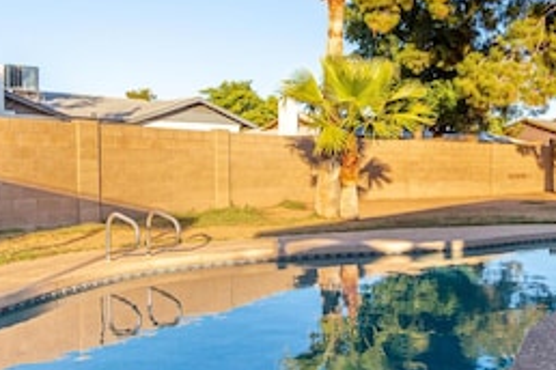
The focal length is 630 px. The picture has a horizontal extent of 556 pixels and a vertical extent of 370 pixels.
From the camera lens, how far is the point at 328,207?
13.0m

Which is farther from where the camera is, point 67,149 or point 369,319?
point 67,149

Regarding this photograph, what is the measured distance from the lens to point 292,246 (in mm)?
9112

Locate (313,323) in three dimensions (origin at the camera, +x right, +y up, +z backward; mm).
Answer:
(384, -1333, -6191)

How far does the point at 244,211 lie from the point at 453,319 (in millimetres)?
7621

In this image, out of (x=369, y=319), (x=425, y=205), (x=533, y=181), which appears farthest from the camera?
(x=533, y=181)

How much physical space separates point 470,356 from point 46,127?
816cm

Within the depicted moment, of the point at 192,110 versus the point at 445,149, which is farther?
the point at 192,110

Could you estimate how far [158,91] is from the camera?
151 ft

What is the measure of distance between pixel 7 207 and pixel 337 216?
5807 mm

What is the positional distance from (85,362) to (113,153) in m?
6.89

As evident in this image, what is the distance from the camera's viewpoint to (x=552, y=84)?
589 inches

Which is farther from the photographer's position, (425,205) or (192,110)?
(192,110)

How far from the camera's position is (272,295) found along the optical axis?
7.23 metres

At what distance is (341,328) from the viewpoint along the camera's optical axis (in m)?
6.03

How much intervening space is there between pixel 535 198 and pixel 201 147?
31.8 ft

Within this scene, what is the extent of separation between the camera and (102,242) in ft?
32.4

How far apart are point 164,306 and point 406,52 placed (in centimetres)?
1278

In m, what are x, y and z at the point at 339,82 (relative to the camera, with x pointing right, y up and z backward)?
(1.15, 1.85, -11.12)

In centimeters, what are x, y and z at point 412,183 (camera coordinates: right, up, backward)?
(381, 4, -1712)

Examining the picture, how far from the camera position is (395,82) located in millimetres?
12723

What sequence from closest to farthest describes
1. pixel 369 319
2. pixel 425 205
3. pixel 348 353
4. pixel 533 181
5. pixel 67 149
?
pixel 348 353 → pixel 369 319 → pixel 67 149 → pixel 425 205 → pixel 533 181

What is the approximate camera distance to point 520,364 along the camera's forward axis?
3.78 m
